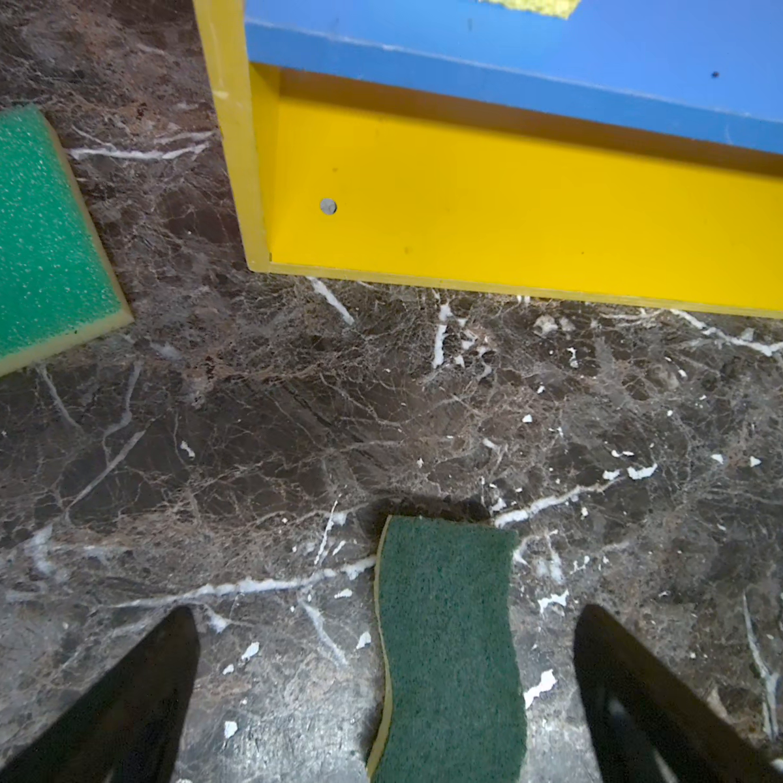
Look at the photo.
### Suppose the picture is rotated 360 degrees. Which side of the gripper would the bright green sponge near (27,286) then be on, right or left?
left

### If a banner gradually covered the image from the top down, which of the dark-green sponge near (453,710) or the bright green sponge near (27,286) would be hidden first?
the bright green sponge

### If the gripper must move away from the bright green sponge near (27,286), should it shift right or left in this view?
right

